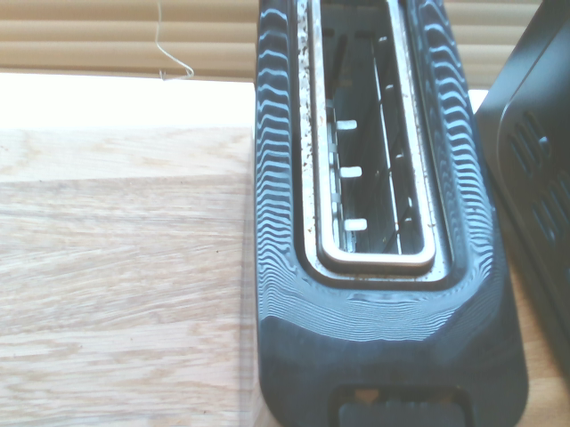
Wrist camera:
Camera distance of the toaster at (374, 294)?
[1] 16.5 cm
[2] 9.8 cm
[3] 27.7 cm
[1]

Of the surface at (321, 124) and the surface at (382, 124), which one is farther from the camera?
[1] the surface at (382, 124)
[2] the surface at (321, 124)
[1]

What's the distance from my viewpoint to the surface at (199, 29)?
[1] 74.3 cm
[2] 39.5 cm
[2]

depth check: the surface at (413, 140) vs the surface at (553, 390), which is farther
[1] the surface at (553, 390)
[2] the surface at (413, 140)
[1]

